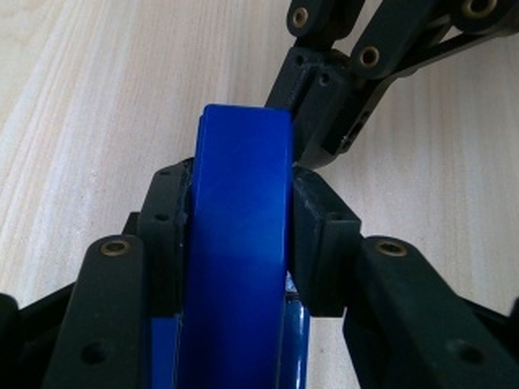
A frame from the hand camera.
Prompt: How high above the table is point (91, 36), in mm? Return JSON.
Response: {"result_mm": 0}

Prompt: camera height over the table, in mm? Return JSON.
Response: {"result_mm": 134}

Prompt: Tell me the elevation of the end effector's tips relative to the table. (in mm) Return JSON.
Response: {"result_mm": 28}

